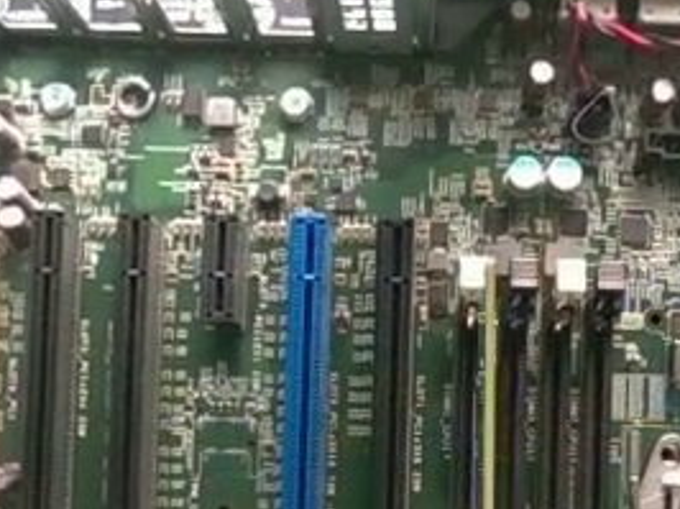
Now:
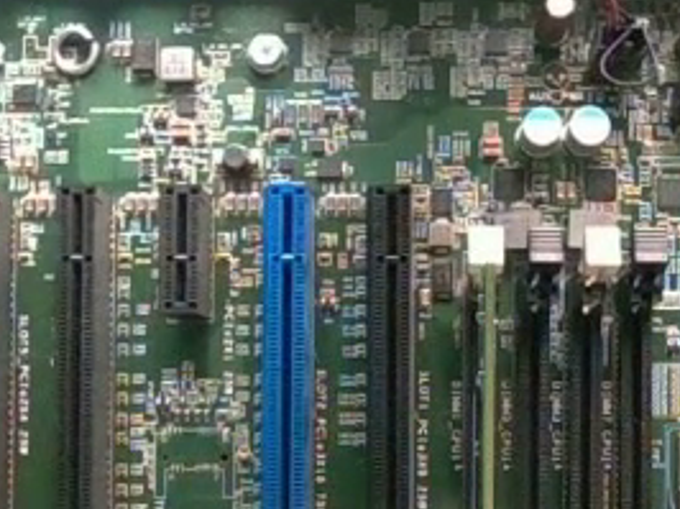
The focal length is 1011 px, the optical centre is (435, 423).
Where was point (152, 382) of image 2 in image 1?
[191, 378]
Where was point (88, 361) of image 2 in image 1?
[139, 360]
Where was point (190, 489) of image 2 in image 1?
[221, 469]
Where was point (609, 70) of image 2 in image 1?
[580, 129]
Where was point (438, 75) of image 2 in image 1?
[439, 126]
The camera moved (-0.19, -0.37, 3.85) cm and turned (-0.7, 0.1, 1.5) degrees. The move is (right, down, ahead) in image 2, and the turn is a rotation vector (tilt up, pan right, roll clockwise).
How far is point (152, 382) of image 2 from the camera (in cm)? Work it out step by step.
Match in image 1: (191, 378)
Lens distortion: small
Corrected for the turn = (191, 378) rotated by (0.7, -0.1, -1.5) degrees = (188, 372)
Disparity in x = 188 − 152 = 36 px
Pixels from centre = 188 − 435 = -247 px
Depth = (focal length × move right − pixels from centre × move ahead) ÷ disparity = (1011 × (-0.19) − (-247) × 3.85) ÷ 36 = (-192.09 − (-950.95)) ÷ 36 = 758.86 ÷ 36 = 21.1 cm
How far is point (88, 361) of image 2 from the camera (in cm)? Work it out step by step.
Match in image 1: (139, 360)
Lens distortion: small
Corrected for the turn = (139, 360) rotated by (0.7, -0.1, -1.5) degrees = (135, 355)
Disparity in x = 135 − 88 = 47 px
Pixels from centre = 135 − 435 = -300 px
Depth = (focal length × move right − pixels from centre × move ahead) ÷ disparity = (1011 × (-0.19) − (-300) × 3.85) ÷ 47 = (-192.09 − (-1155)) ÷ 47 = 962.91 ÷ 47 = 20.5 cm
